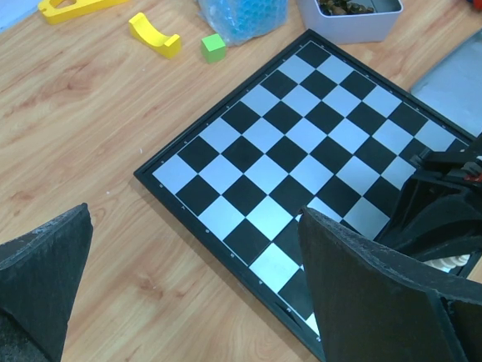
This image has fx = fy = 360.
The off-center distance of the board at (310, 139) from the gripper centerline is 13.0cm right.
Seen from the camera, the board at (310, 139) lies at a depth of 41.7cm.
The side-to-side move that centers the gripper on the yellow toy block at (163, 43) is 4.7cm left.
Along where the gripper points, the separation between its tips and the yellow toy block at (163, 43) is 36.7cm.
